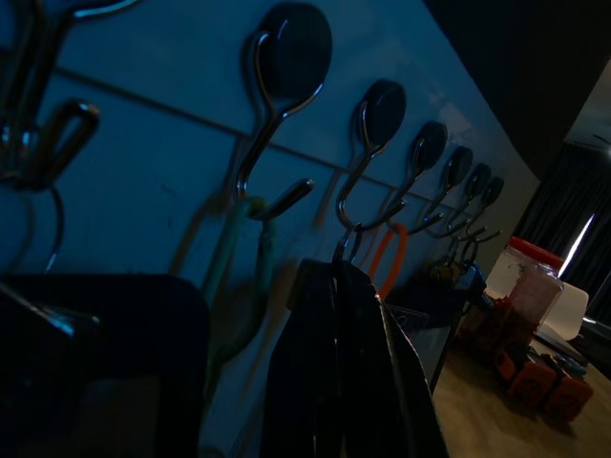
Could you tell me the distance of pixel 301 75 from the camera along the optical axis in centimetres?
8.2

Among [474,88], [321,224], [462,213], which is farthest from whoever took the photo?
[462,213]

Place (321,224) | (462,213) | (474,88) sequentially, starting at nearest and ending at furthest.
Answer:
(321,224) < (474,88) < (462,213)

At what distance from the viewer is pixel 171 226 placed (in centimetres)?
8.2

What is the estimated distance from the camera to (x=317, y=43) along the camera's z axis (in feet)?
0.268

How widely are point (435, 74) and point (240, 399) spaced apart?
0.138 m

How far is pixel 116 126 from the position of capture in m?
0.063

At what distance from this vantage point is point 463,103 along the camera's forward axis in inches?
6.41

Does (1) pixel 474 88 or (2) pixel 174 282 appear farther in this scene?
(1) pixel 474 88

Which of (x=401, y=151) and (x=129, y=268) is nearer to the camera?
(x=129, y=268)

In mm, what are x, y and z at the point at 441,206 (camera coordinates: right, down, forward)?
(71, -13, 197)

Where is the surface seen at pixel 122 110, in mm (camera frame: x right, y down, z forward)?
(-30, -20, 63)

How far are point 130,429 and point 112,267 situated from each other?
3.0cm

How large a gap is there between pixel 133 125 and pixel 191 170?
16 millimetres

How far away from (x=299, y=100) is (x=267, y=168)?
0.058 ft

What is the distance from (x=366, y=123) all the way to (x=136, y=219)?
68 mm

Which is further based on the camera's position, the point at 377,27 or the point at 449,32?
the point at 449,32

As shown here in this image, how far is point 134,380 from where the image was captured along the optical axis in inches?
2.53

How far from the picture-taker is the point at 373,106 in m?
0.108

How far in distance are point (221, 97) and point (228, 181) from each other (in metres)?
0.019

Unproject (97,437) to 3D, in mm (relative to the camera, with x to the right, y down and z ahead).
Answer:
(-35, 35, 63)

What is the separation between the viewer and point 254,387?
14.4 cm

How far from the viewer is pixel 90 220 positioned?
0.223ft
